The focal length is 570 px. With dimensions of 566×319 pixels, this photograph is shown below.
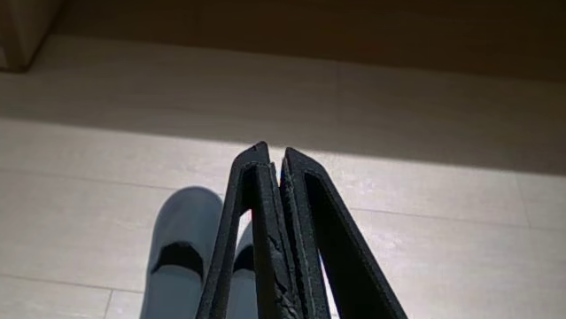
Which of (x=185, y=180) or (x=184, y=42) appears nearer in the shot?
(x=185, y=180)

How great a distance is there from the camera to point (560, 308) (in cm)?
86.4

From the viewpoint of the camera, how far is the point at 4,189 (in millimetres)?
900

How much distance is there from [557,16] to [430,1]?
0.291m

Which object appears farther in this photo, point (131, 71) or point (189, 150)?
point (131, 71)

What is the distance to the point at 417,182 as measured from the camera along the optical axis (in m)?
1.005

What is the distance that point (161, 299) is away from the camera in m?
0.789

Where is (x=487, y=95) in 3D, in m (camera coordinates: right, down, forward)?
(0.401, -0.126, 1.177)

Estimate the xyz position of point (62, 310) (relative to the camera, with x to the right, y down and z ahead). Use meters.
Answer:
(-0.310, 0.211, 0.771)

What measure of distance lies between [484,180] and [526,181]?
7.6 centimetres

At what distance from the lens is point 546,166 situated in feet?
3.468

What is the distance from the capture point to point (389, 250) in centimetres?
90.1

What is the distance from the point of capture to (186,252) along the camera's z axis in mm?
832

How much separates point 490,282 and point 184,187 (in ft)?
1.632

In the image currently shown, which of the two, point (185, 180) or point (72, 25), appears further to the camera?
point (72, 25)

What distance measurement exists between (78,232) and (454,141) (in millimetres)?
680

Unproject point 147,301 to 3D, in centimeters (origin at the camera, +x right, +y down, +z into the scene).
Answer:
(-19.3, 20.1, 79.0)

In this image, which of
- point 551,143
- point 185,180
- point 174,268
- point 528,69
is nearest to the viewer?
point 174,268

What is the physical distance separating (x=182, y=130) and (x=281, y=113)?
0.619 ft

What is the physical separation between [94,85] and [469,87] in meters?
0.741

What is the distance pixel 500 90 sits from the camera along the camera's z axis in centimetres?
118.9

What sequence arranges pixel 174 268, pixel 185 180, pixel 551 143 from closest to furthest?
pixel 174 268
pixel 185 180
pixel 551 143

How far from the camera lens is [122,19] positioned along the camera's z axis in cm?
123.3
